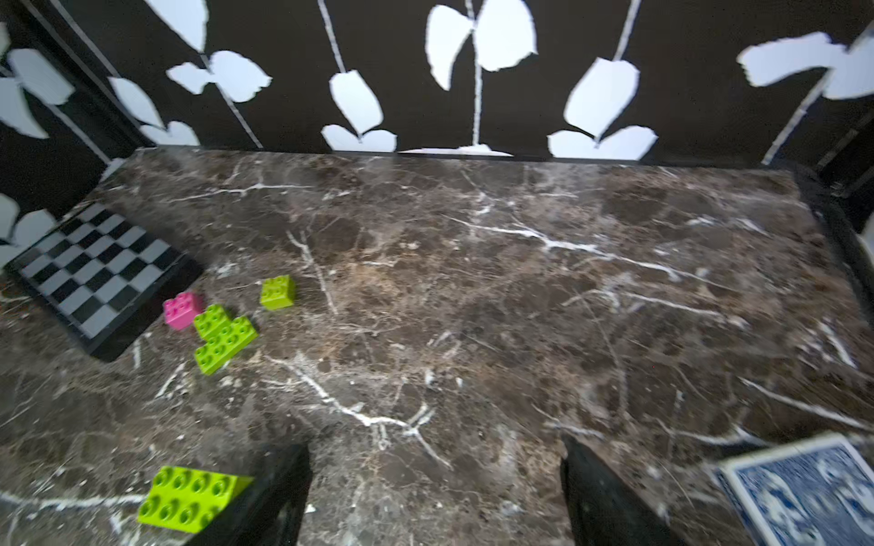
Query: What horizontal-and-vertical displacement aligns the gripper with the blue card deck seen at [784, 510]?
Result: right: 24.1 centimetres, down: 13.7 centimetres
Query: From where this photo was taken, how far away is the blue card deck seen at [784, 510]?
Result: around 20.9 centimetres
Query: How far are the tips of the gripper jaws from the pink brick seen at [183, 308]?
Result: around 40.9 centimetres
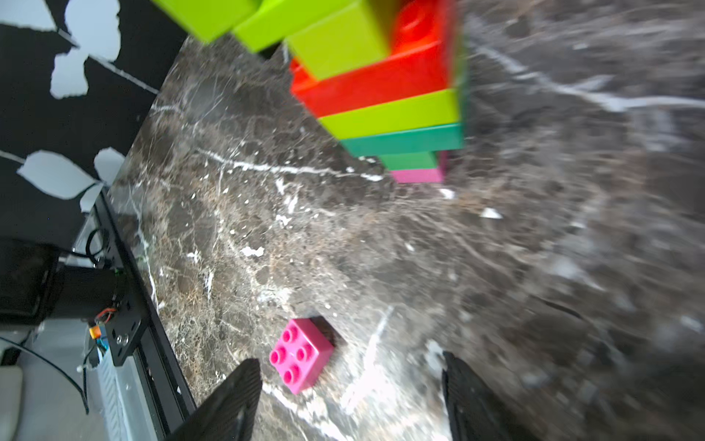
Query: What horizontal-and-vertical displacement aligns the gripper with the lime lego brick seen at [346, 42]?
Result: left: 0.2 centimetres, up: 10.2 centimetres
Query: From where this photo was taken, how far away is the lime lego brick seen at [346, 42]?
Result: around 8.0 centimetres
Query: How far are the tips of the gripper jaws from the pink brick seen at [299, 355]?
Result: around 8.3 centimetres
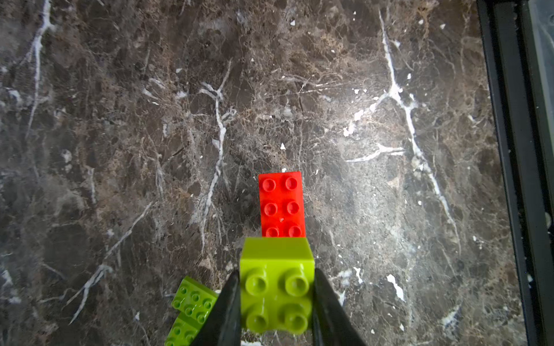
Query: What horizontal-and-vertical displacement aligns the gripper with the square lime brick seen at [278, 265]?
Result: right: 0.2 centimetres, up: 1.9 centimetres
Query: From where this photo was taken, how far away is the square lime brick seen at [278, 265]?
Result: around 7.9 centimetres
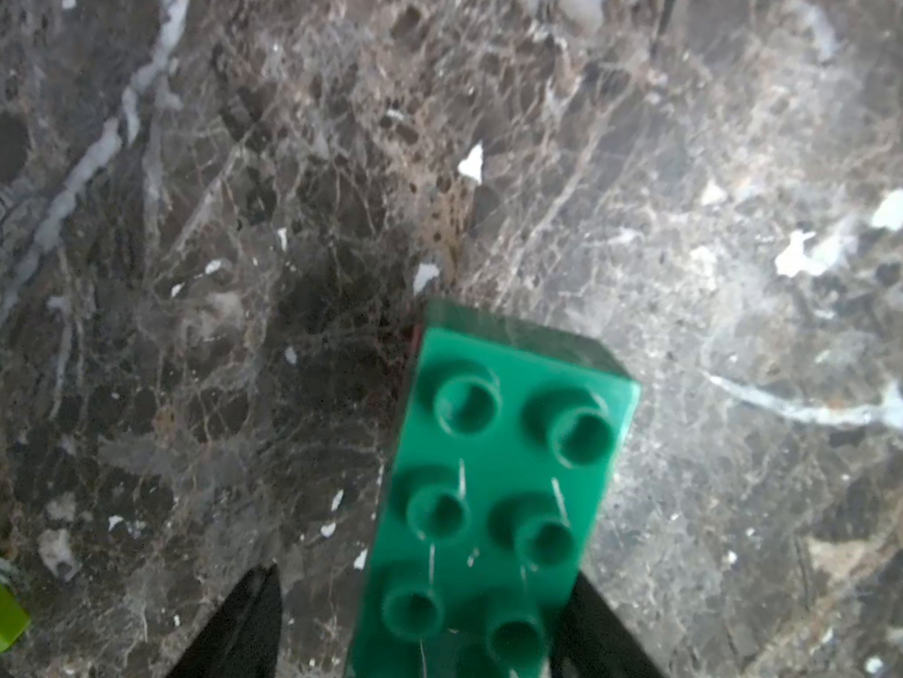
Query: What horizontal-and-vertical displacement aligns the gripper with the dark green lego brick seen at [518, 393]?
Result: right: 1.6 centimetres, up: 4.5 centimetres
Query: From where this photo was taken, how far away is the dark green lego brick seen at [518, 393]?
Result: around 7.2 centimetres
